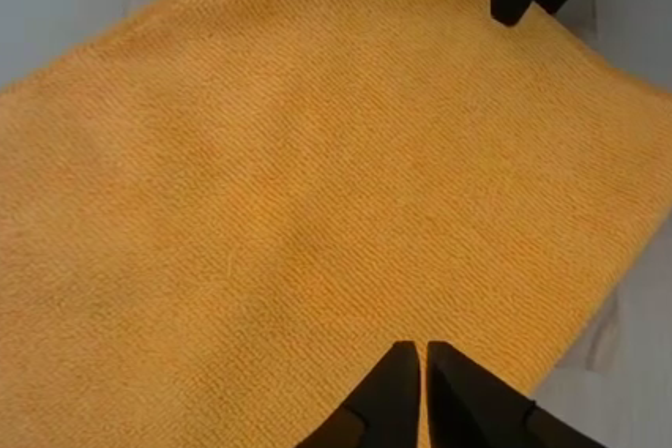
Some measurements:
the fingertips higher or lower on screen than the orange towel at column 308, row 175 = lower
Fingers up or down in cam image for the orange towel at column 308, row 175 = up
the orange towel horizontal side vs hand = left
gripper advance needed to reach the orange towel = 83 mm
